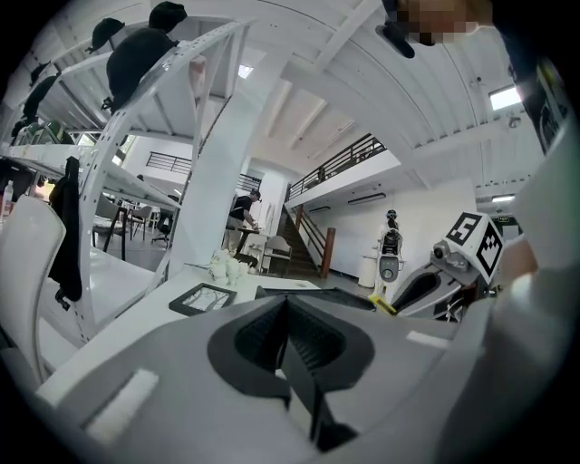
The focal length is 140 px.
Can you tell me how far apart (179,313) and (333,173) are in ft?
14.321

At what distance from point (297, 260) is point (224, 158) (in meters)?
3.102

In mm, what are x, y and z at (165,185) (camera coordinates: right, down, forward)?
(-4165, -1544, 3642)

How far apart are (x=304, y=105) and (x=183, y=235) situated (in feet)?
17.344

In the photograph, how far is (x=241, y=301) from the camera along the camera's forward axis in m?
0.329

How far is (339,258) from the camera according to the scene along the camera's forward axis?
4063mm

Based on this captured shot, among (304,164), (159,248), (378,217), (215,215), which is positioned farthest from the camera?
(304,164)

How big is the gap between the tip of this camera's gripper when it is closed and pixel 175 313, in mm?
262

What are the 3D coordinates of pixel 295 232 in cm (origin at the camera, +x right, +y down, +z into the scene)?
(28.1, 7.0, 413.5)

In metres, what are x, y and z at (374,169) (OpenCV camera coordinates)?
(1.749, -1.200, 2.303)

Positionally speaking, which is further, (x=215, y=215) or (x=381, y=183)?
(x=381, y=183)

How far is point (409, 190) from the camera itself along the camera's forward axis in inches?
98.24

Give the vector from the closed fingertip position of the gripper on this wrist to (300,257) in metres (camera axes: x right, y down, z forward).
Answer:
(0.353, 0.677, 3.413)

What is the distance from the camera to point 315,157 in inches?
225.72

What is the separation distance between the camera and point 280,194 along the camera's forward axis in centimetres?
276.3

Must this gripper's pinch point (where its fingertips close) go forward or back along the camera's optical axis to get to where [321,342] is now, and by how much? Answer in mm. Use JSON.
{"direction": "back", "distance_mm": 47}

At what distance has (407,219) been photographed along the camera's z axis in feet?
8.116

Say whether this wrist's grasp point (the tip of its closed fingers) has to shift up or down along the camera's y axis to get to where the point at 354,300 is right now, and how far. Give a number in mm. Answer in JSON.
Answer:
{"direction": "down", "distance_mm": 124}

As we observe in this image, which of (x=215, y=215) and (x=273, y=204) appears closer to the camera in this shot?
(x=215, y=215)

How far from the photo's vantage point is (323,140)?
481.4cm

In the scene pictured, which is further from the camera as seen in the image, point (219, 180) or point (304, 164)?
point (304, 164)

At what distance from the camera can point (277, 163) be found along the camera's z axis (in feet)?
18.746

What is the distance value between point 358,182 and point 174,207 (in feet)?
10.620

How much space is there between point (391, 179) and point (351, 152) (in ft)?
4.339

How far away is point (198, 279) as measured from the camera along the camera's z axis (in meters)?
0.380

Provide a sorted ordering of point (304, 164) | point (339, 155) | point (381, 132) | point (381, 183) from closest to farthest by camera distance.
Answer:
point (381, 132)
point (381, 183)
point (339, 155)
point (304, 164)

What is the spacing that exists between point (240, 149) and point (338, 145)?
519.7 cm
